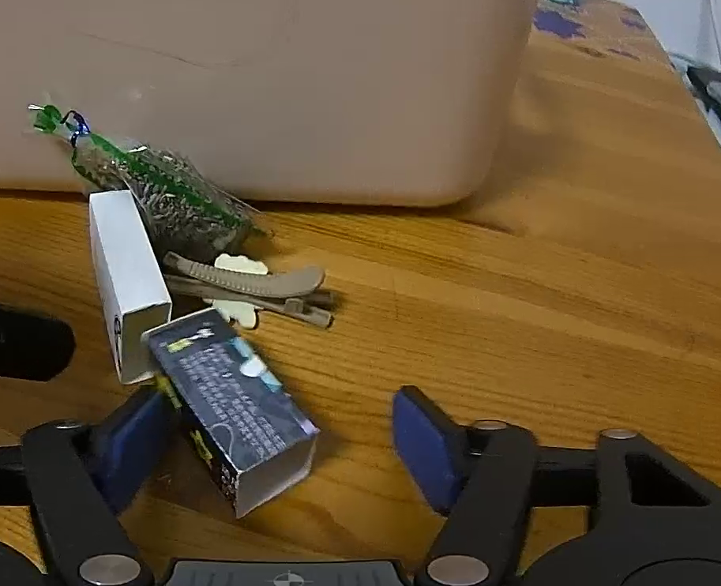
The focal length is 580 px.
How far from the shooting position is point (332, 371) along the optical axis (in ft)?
0.59

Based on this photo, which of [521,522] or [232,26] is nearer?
[521,522]

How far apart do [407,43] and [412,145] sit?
0.04 m

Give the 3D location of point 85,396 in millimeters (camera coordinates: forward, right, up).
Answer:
(163, -82, -32)

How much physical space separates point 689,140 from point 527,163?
14.1 centimetres

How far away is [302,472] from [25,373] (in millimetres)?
76

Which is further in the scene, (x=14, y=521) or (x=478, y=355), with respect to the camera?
(x=478, y=355)

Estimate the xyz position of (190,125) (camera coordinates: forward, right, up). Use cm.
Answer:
(19.5, -5.9, 5.9)

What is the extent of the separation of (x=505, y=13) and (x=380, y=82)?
1.91 inches

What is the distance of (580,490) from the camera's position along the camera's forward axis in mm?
88

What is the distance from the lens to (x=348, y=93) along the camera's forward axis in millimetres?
189

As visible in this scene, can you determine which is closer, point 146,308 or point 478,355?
point 146,308

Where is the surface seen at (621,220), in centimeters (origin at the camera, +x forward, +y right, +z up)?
(25.3, 12.1, 3.1)

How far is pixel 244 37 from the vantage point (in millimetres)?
171

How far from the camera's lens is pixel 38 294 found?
189mm

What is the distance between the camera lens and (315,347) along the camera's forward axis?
0.19m

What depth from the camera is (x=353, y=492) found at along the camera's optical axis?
0.15m

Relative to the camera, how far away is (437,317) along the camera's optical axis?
20.0 centimetres

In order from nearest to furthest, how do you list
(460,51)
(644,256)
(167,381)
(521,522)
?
(521,522), (167,381), (460,51), (644,256)

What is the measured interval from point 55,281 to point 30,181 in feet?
0.18

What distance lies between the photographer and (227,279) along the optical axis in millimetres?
189

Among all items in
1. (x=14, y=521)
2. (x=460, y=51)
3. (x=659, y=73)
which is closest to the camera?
(x=14, y=521)

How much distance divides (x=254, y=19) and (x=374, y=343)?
0.11 meters
